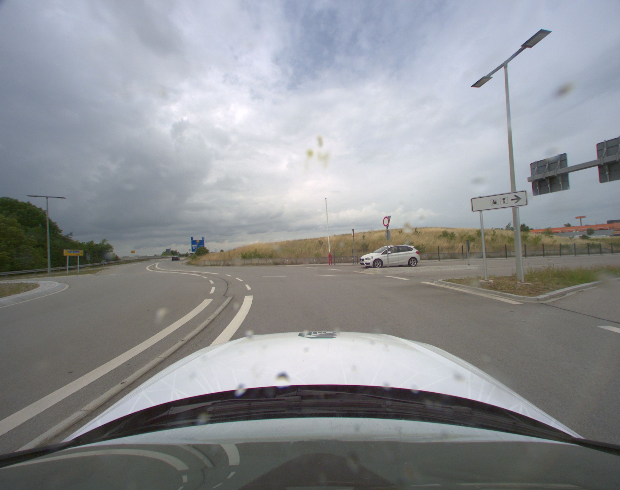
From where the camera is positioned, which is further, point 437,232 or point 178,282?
point 437,232

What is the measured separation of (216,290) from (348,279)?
5.76 m

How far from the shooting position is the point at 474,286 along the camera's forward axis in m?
7.64

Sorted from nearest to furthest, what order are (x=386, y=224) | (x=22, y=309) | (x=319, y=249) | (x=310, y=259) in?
(x=22, y=309) → (x=386, y=224) → (x=310, y=259) → (x=319, y=249)

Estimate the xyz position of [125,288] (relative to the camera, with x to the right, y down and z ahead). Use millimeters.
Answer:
(-8688, 2050, 10661)

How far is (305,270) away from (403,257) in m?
7.01

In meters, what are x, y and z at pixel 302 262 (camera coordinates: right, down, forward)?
(-1.25, 2.03, 25.45)

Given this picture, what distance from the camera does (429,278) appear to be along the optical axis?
10.3 m

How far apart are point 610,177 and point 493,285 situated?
1967 cm

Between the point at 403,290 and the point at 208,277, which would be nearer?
the point at 403,290

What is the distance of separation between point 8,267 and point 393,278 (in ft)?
154

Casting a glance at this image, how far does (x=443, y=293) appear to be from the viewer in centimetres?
690

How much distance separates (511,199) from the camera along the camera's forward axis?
7626 millimetres

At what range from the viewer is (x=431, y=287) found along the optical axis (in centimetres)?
814

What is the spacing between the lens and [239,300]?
7.17m

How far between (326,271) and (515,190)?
10542mm

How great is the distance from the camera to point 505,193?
25.2 ft

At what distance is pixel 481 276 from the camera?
991 centimetres

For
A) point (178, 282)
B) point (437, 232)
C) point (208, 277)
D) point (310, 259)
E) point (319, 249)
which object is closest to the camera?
point (178, 282)

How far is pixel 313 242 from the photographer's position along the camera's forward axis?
35.8 meters

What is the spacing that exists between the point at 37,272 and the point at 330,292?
152 feet

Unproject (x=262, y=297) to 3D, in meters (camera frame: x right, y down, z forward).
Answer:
(-1.63, 1.69, 7.31)

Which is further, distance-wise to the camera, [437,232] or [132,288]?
[437,232]
